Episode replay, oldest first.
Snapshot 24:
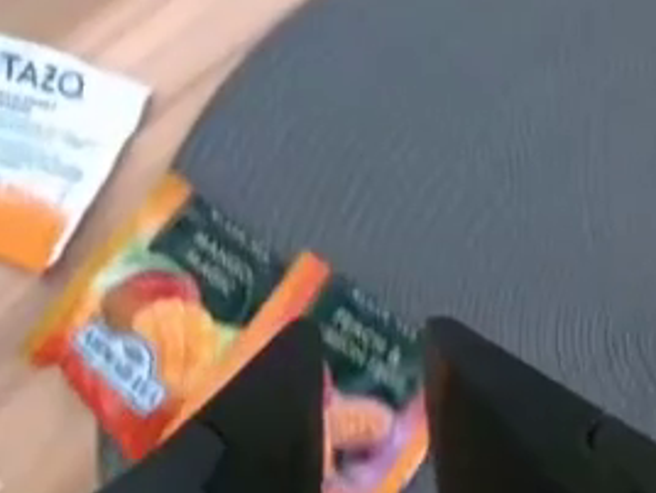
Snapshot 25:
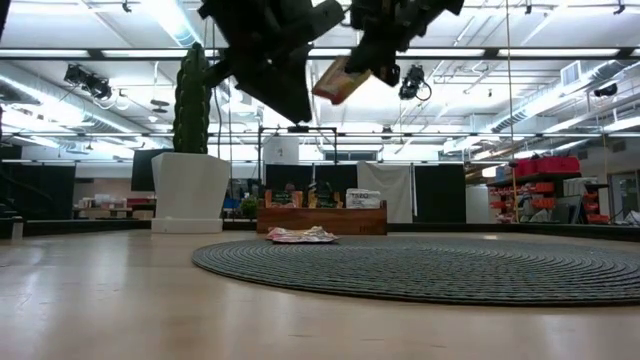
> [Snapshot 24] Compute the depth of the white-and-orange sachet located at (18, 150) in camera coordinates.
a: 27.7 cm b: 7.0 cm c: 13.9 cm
a
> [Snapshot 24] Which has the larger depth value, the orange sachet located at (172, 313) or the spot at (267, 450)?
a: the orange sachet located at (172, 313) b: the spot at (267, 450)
a
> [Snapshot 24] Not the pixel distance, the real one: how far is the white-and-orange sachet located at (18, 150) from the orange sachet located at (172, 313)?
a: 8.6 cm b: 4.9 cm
a
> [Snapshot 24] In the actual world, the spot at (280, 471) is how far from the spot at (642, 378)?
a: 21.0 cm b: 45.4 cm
a
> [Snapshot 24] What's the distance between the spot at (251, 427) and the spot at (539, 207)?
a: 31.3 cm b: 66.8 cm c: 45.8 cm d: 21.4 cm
d
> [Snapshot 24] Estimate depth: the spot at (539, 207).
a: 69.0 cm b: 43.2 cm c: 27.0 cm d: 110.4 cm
c
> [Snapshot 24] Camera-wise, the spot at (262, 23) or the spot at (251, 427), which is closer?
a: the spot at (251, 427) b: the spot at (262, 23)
a
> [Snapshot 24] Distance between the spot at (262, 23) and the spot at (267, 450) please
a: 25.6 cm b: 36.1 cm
a
